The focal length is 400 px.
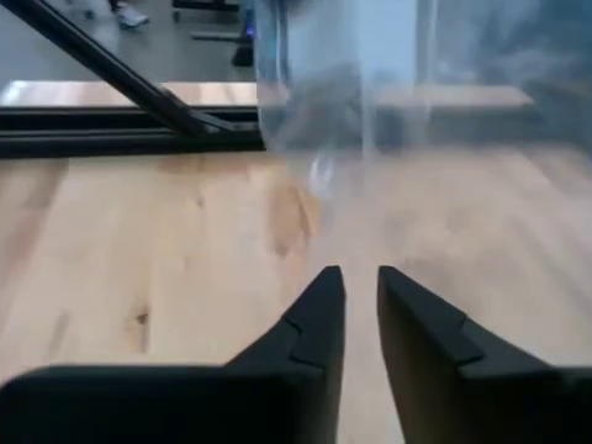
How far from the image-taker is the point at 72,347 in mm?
262

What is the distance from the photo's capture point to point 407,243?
0.354 meters

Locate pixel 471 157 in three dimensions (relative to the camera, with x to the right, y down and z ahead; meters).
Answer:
(0.217, -0.080, 0.478)

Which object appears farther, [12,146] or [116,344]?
[12,146]

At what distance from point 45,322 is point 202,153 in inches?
8.93

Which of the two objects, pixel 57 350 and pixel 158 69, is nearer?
pixel 57 350

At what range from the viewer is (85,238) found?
33.4 centimetres

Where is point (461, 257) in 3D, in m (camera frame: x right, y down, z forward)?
(0.147, 0.031, 0.345)

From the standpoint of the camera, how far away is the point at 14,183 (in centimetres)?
37.9

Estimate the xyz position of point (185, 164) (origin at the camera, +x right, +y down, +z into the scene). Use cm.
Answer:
(-11.3, -5.9, 42.2)

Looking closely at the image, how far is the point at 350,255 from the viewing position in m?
0.338

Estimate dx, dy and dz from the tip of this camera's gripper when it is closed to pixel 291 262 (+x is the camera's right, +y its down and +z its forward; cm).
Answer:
(-2.1, 1.5, 22.1)

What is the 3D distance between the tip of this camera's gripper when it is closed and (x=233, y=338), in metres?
0.185

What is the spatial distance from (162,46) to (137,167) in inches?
92.29

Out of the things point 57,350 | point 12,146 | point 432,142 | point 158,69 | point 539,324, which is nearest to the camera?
point 57,350

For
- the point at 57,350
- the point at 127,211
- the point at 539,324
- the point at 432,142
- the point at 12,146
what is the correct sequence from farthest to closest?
the point at 432,142
the point at 12,146
the point at 127,211
the point at 539,324
the point at 57,350

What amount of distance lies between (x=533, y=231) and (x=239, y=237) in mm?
284

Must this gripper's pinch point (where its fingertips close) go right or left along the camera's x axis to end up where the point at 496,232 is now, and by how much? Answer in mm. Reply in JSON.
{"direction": "right", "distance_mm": 175}

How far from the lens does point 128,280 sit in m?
0.304

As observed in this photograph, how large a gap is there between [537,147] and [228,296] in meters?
0.454

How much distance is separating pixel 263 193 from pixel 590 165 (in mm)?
420

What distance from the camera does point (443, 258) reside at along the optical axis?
0.342 m

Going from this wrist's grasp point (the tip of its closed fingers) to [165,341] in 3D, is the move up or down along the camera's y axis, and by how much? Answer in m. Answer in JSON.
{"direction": "down", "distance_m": 0.060}

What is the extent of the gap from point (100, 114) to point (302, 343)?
0.459 metres

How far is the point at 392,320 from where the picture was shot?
0.302 ft

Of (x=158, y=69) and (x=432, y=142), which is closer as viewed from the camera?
(x=432, y=142)

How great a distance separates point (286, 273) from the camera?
1.049 feet
